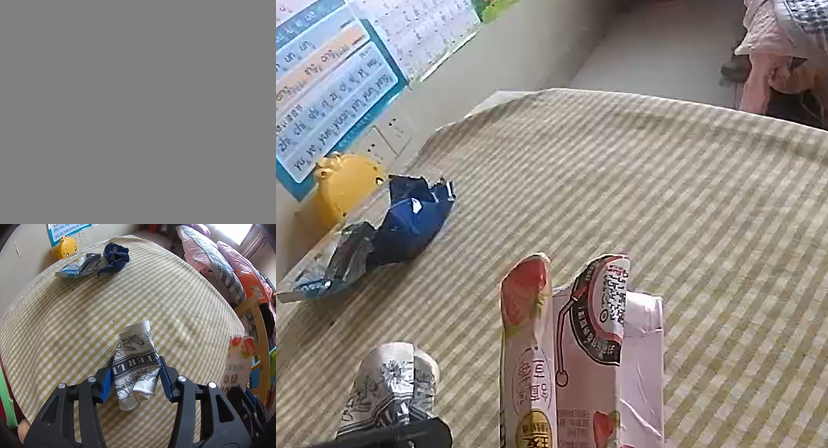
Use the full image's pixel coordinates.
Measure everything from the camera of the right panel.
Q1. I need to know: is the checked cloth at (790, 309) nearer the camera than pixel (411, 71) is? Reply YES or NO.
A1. YES

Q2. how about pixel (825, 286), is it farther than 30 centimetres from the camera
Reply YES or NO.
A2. NO

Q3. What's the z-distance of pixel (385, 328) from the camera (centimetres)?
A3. Its depth is about 30 centimetres.

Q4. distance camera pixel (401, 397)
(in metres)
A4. It's 0.20 metres away.

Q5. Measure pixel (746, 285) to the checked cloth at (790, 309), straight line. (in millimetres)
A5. Around 26 millimetres.

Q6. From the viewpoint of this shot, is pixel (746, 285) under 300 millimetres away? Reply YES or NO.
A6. YES

